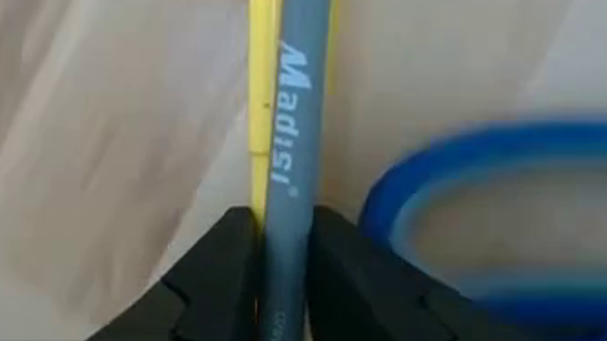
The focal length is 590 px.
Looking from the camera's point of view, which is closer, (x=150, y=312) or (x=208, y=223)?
(x=150, y=312)

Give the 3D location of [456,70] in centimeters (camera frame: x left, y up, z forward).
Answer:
(-2.8, 1.9, 11.4)

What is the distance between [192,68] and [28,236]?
5.1 centimetres

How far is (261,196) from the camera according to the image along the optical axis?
0.349 ft

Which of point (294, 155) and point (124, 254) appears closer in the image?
point (294, 155)

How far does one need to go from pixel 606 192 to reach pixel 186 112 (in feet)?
0.26

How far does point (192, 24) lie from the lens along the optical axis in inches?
4.66

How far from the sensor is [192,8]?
4.65 inches

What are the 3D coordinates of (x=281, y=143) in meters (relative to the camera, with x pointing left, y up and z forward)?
(0.004, 0.005, 0.099)

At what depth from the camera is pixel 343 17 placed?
0.12 m

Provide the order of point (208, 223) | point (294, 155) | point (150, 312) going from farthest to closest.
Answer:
point (208, 223) → point (294, 155) → point (150, 312)

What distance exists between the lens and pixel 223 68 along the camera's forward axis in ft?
0.39

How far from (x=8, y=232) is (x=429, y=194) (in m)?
0.09

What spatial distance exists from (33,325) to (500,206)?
9.8 centimetres

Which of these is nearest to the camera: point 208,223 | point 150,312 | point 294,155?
point 150,312

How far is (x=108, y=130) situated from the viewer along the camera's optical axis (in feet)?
0.40

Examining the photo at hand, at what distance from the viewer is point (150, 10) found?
0.390ft

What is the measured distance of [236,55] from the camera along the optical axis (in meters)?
0.12

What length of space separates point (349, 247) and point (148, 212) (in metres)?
0.05

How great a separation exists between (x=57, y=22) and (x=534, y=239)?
104mm

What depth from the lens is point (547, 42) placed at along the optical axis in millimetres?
112

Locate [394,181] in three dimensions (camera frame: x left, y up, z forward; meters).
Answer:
(-0.016, -0.002, 0.109)
